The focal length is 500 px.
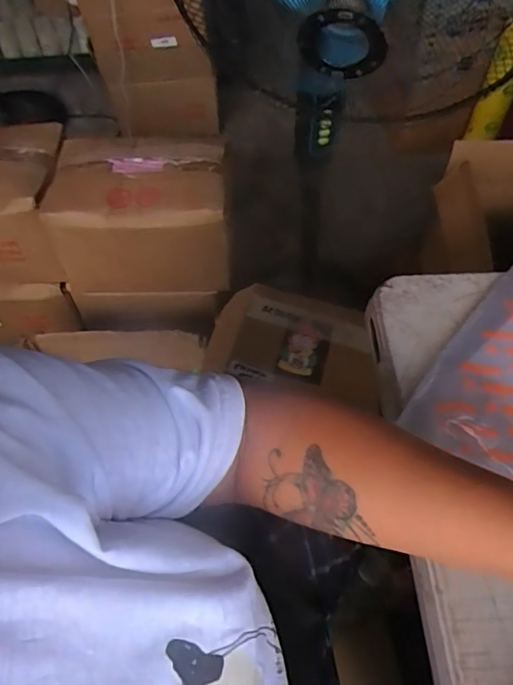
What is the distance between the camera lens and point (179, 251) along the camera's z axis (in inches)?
42.41

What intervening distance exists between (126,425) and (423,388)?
27.2 cm

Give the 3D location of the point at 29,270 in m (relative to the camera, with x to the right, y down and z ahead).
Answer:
(-0.519, -0.165, 1.154)

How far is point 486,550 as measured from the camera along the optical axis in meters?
0.262

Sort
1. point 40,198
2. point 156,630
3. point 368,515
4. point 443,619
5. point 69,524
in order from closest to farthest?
point 69,524 → point 156,630 → point 368,515 → point 443,619 → point 40,198

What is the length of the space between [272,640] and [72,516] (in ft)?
0.515

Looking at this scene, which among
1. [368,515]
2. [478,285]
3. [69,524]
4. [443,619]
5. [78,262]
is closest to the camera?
[69,524]

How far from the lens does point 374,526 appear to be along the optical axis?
29.6 centimetres

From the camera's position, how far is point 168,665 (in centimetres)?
22.5

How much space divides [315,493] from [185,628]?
10.8cm

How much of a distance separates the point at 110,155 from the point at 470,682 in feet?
3.416

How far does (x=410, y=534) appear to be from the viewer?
286 mm

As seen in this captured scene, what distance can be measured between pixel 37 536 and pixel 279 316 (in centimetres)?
70.7

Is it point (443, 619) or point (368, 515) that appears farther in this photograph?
point (443, 619)

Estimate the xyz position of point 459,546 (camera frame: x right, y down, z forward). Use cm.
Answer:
(10.9, 11.0, 27.2)

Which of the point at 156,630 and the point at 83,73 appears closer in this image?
the point at 156,630

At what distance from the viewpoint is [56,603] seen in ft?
0.654

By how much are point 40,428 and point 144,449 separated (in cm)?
6.4

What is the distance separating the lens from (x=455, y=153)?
1.017m

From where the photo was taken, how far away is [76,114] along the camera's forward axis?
6.677 feet

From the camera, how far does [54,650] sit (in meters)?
0.197

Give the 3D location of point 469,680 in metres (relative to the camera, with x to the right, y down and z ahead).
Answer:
(0.140, 0.221, 0.331)

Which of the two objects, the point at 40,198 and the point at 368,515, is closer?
the point at 368,515
